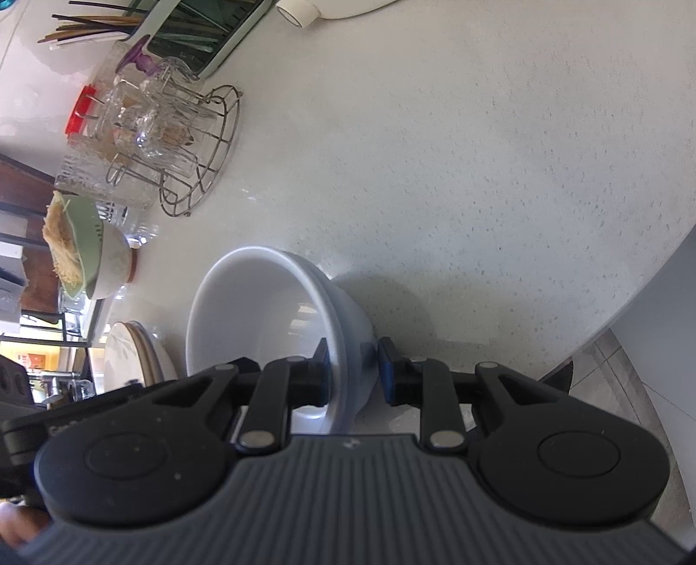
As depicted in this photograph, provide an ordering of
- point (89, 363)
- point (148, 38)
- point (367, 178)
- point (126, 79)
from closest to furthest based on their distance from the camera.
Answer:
point (367, 178) → point (148, 38) → point (126, 79) → point (89, 363)

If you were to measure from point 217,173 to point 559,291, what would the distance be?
1.003 feet

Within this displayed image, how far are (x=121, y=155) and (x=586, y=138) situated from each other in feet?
1.484

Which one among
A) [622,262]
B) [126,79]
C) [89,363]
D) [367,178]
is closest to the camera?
[622,262]

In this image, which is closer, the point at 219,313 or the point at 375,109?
the point at 219,313

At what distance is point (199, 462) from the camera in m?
0.048

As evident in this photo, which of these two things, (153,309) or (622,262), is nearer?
(622,262)

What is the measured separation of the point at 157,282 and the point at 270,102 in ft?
0.818

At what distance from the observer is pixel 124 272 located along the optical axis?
37.6 centimetres

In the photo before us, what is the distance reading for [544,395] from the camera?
0.221 feet

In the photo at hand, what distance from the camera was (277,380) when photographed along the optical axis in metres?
0.083

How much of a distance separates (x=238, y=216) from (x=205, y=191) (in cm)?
7.0

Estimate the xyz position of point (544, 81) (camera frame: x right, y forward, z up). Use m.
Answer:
(0.116, 0.137, 0.118)

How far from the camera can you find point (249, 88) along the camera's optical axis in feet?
0.950

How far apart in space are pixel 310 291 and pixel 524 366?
109mm

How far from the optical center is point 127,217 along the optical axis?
452 millimetres

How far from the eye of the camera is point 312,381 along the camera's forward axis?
93 mm

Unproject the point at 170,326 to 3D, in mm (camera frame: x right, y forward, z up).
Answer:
(-197, 319, -50)

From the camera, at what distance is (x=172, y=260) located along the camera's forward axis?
0.329 m

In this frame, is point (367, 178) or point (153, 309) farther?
point (153, 309)

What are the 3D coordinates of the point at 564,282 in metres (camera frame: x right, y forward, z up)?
(0.104, 0.131, -0.001)

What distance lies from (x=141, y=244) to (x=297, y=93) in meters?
0.316

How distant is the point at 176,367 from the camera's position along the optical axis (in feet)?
1.001
